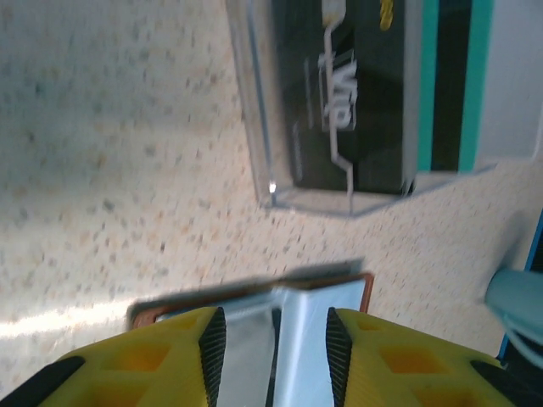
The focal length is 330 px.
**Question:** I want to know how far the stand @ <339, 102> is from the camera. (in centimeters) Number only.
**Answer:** 13.9

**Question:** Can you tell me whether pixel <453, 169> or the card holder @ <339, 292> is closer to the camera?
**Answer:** pixel <453, 169>

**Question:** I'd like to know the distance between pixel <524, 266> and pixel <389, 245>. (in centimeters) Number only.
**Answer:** 38.6

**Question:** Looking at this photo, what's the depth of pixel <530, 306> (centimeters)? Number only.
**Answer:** 37.7

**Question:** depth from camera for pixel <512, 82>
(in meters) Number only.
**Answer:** 0.156

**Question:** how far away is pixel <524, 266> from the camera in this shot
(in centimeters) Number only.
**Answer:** 49.5

